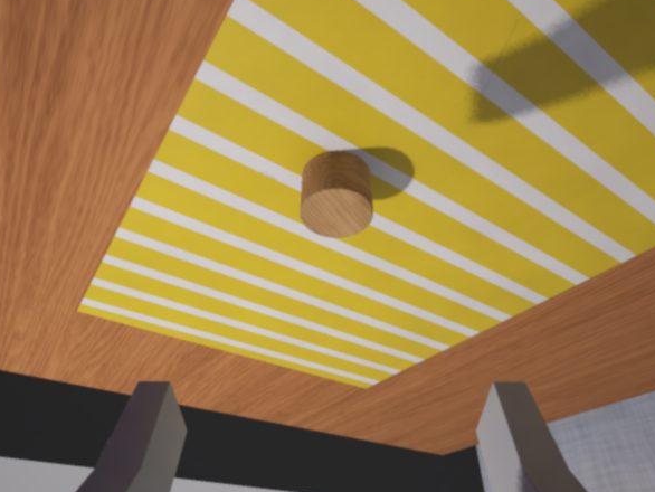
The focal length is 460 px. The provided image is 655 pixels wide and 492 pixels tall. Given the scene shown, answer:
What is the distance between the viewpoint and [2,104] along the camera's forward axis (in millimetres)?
192

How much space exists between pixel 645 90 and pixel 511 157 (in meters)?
0.056

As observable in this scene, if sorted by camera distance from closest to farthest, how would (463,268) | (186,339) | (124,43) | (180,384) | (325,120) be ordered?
(124,43) → (325,120) → (463,268) → (186,339) → (180,384)

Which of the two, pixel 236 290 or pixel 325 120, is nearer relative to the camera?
pixel 325 120

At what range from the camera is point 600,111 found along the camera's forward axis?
193mm

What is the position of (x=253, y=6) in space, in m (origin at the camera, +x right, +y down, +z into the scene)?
(-0.026, -0.083, 0.160)

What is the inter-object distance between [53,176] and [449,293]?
0.240m

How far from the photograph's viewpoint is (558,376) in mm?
417

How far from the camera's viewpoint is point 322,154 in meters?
0.210

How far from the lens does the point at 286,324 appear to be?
34.0 cm

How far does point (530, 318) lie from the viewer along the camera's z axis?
0.333 metres

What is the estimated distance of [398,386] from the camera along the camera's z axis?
1.433 ft

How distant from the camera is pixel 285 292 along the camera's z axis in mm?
305

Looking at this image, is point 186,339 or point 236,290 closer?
point 236,290

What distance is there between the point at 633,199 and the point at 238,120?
201 mm

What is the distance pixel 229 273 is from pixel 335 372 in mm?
171

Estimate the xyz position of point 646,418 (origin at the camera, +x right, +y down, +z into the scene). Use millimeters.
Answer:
(366, 198, 522)
